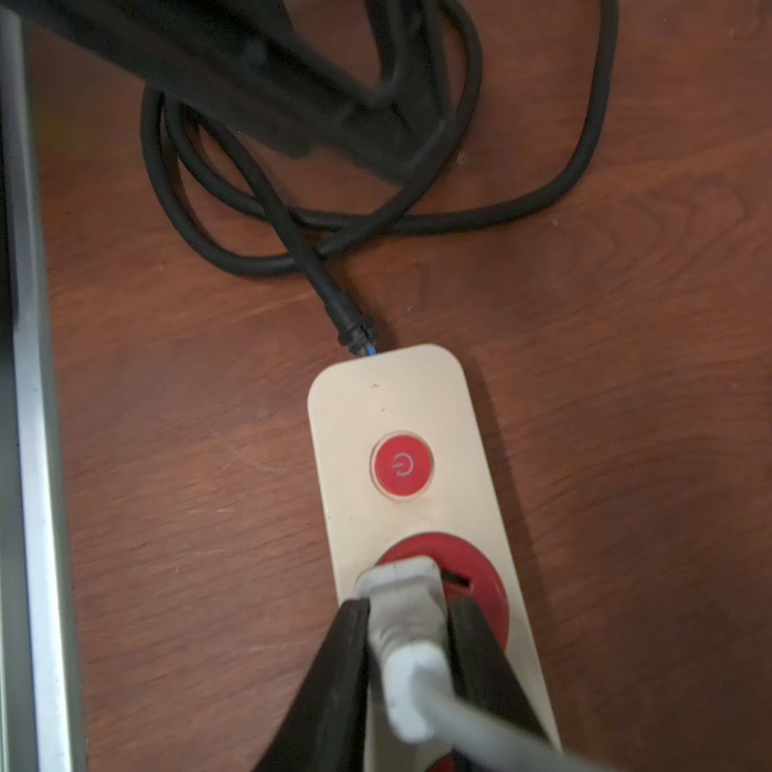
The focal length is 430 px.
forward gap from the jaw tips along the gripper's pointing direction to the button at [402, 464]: 0.03 metres
